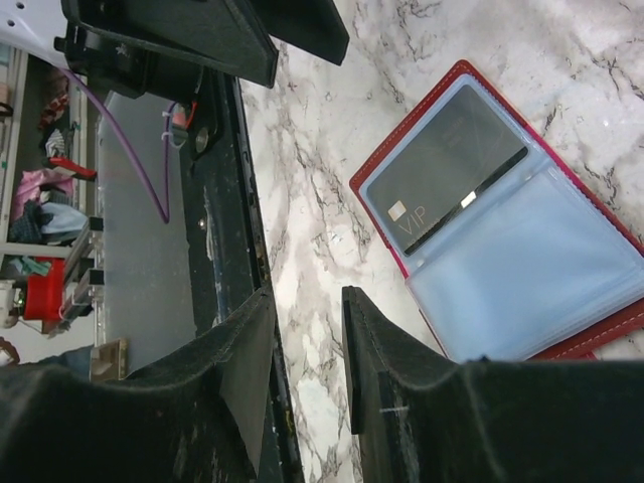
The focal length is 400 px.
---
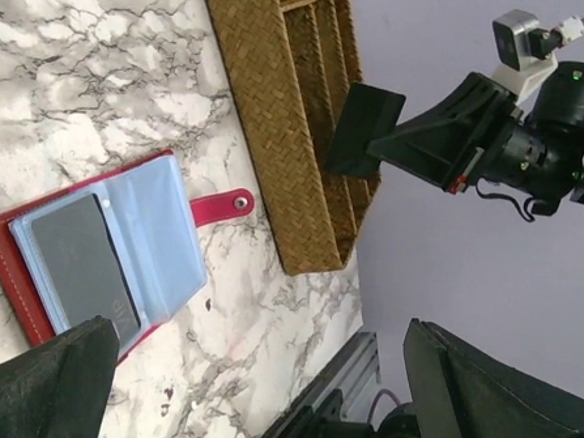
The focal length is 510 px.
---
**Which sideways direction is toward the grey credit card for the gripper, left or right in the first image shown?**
Right

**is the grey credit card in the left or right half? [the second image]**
Left

